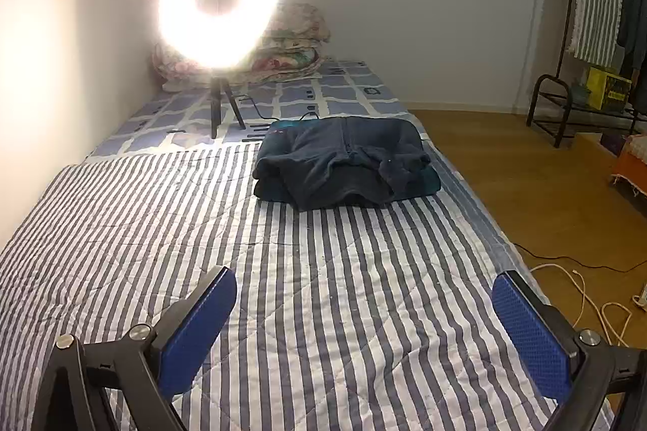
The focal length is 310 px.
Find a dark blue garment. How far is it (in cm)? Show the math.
Pixel: (344, 162)
Endpoints: (253, 168), (430, 157)
Apparent size = √((430 - 253)² + (168 - 157)²) = 177 px
Physical size ≈ 31.6 cm
Distance from the camera = focal length × physical size / apparent size = 310 × 31.6 / 177 = 55.3 cm
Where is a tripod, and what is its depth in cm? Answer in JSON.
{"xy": [216, 110], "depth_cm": 75.3}
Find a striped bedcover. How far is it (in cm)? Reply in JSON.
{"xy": [334, 306], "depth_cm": 36.5}
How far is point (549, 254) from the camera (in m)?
0.82
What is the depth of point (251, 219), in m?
0.49
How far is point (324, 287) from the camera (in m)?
0.39
